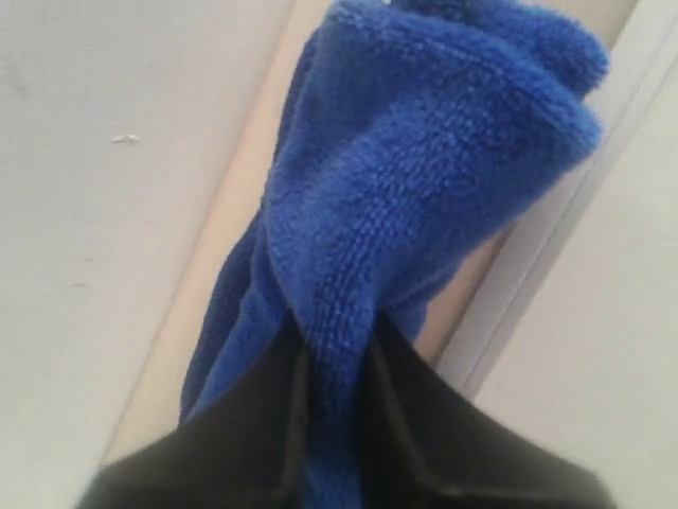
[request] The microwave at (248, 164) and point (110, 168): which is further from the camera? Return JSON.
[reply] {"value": null}
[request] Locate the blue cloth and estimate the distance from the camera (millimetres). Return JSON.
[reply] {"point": [413, 180], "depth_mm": 98}
